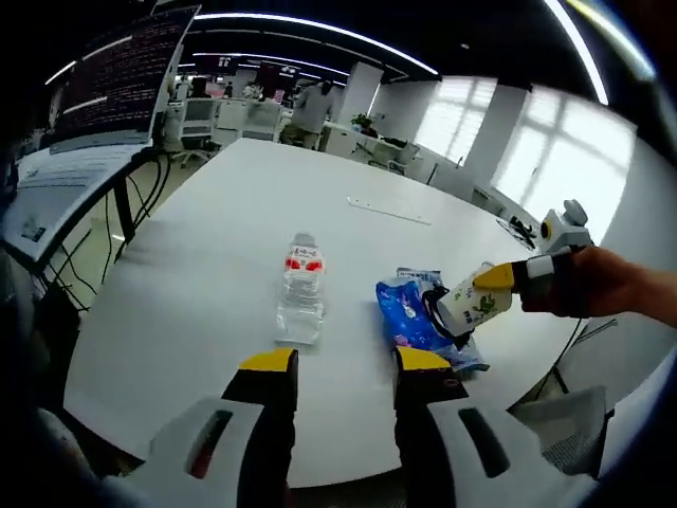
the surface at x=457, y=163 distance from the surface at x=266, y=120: 3.02 m
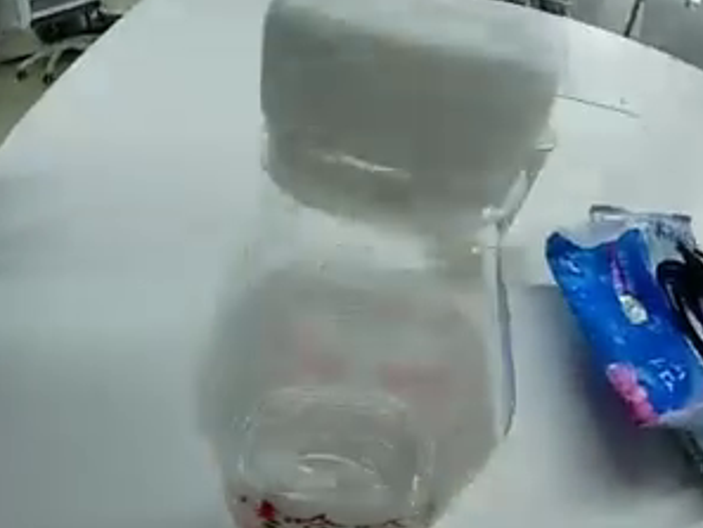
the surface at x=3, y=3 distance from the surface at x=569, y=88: 2.88 m
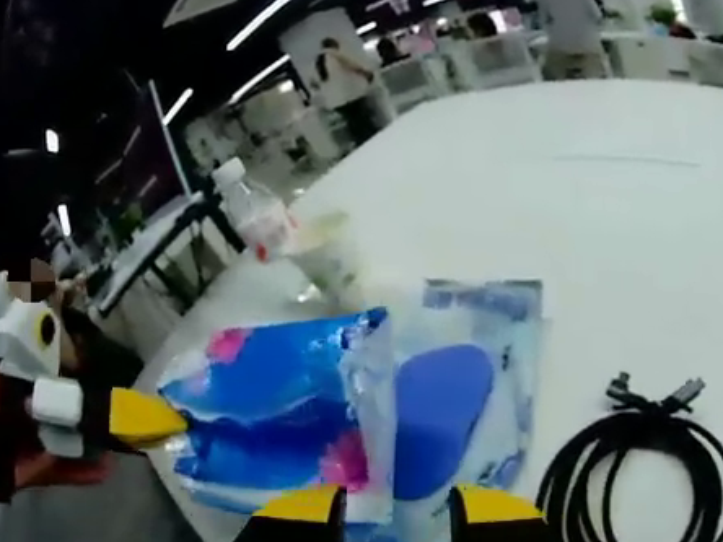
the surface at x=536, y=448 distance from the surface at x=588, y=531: 0.06 m
